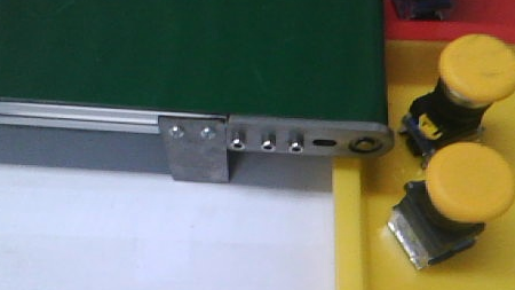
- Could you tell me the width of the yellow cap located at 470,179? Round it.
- 0.04 meters
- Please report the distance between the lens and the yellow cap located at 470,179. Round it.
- 0.24 meters
